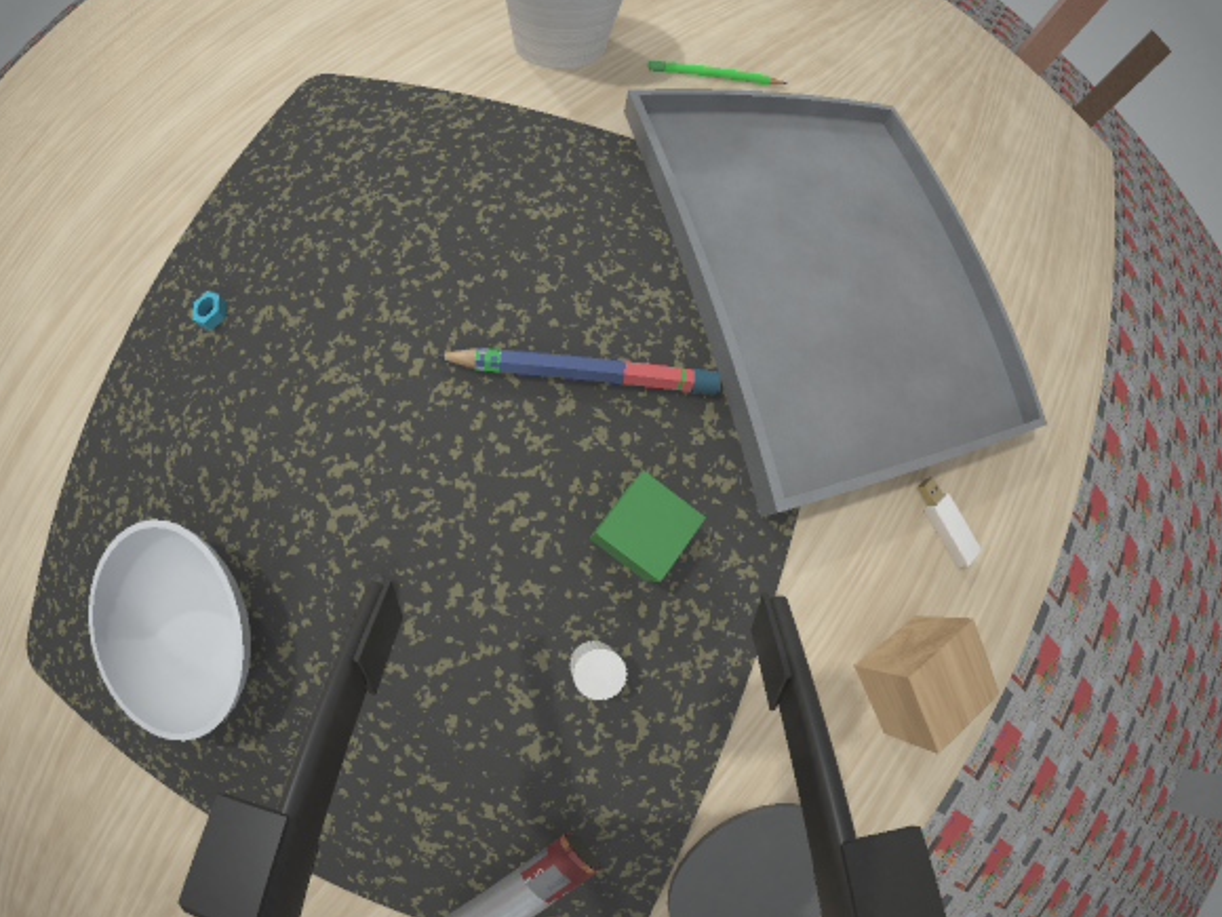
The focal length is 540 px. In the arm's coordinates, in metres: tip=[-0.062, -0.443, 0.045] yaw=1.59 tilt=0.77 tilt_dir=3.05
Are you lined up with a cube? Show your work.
Cube: at (647, 528)
Where the gripper would land if lowered vertically: (561, 595)
Offset right in the image ≈ 0.028 m
Offset up in the image ≈ 0.025 m
Image right, in the arm's axes = (cos(yaw), sin(yaw)) = (cos(1.59), sin(1.59)) = (-0.019, 1.000)
Image up, in the arm's axes = (-sin(yaw), cos(yaw)) = (-1.000, -0.019)
Move = offset right × image right + offset up × image up = 0.028 × (-0.019, 1.000) + 0.025 × (-1.000, -0.019) = (-0.026, 0.028) m
Goal = tip + move = (-0.062, -0.443) + (-0.026, 0.028) = (-0.088, -0.415) m
Length of the move = √((-0.026)² + 0.028²) = 0.038 m
Lined up (within 0.02 m)? 0.038 ≥ 0.02, so no
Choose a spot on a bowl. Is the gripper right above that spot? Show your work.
Bowl: at (169, 631)
Where the gripper would land if lowered vertically: (561, 595)
Offset right in the image ≈ -0.179 m
Offset up in the image ≈ -0.034 m
Image right, in the arm's axes = (cos(yaw), sin(yaw)) = (cos(1.59), sin(1.59)) = (-0.019, 1.000)
Image up, in the arm's axes = (-sin(yaw), cos(yaw)) = (-1.000, -0.019)
Move = offset right × image right + offset up × image up = -0.179 × (-0.019, 1.000) + (-0.034) × (-1.000, -0.019) = (0.037, -0.178) m
Goal = tip + move = (-0.062, -0.443) + (0.037, -0.178) = (-0.025, -0.621) m
Length of the move = √(0.037² + (-0.178)²) = 0.182 m
Lined up (within 0.02 m)? 0.182 ≥ 0.02, so no
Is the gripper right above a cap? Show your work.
Cap: at (597, 671)
Where the gripper would land if lowered vertically: (561, 595)
Offset right in the image ≈ 0.012 m
Offset up in the image ≈ -0.026 m
Image right, in the arm's axes = (cos(yaw), sin(yaw)) = (cos(1.59), sin(1.59)) = (-0.019, 1.000)
Image up, in the arm's axes = (-sin(yaw), cos(yaw)) = (-1.000, -0.019)
Move = offset right × image right + offset up × image up = 0.012 × (-0.019, 1.000) + (-0.026) × (-1.000, -0.019) = (0.026, 0.012) m
Goal = tip + move = (-0.062, -0.443) + (0.026, 0.012) = (-0.036, -0.431) m
Length of the move = √(0.026² + 0.012²) = 0.029 m
Lined up (within 0.02 m)? 0.029 ≥ 0.02, so no
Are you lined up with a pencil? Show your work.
Pencil: at (586, 369)
Where the gripper would land if lowered vertically: (561, 595)
Offset right in the image ≈ 0.007 m
Offset up in the image ≈ 0.091 m
Image right, in the arm's axes = (cos(yaw), sin(yaw)) = (cos(1.59), sin(1.59)) = (-0.019, 1.000)
Image up, in the arm's axes = (-sin(yaw), cos(yaw)) = (-1.000, -0.019)
Move = offset right × image right + offset up × image up = 0.007 × (-0.019, 1.000) + 0.091 × (-1.000, -0.019) = (-0.091, 0.005) m
Goal = tip + move = (-0.062, -0.443) + (-0.091, 0.005) = (-0.153, -0.438) m
Length of the move = √((-0.091)² + 0.005²) = 0.091 m
Lined up (within 0.02 m)? 0.091 ≥ 0.02, so no
